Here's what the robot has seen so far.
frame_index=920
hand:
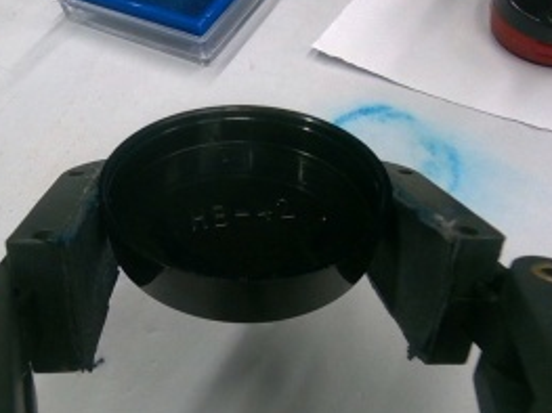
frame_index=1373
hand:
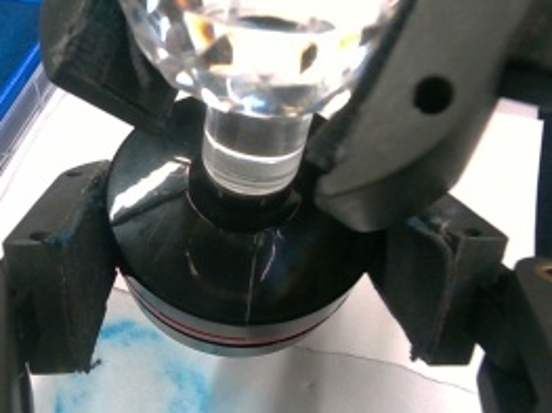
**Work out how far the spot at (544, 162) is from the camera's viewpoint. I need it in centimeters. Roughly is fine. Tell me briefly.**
Somewhere near 24 cm.

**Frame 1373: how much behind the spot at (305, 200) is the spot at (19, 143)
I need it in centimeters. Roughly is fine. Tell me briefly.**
Depth difference is 8 cm.

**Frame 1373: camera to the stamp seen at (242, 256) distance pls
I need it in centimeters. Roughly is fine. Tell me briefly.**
Roughly 8 cm from the viewpoint.

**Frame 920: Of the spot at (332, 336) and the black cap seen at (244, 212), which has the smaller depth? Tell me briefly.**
I'd say the black cap seen at (244, 212).

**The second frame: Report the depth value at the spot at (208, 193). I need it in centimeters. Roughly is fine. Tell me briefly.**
Somewhere near 8 cm.

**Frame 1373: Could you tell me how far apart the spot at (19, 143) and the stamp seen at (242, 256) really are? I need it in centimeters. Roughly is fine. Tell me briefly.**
About 14 cm apart.

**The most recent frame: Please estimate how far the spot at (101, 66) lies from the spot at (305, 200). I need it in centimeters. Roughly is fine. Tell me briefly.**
Roughly 4 cm in a straight line.

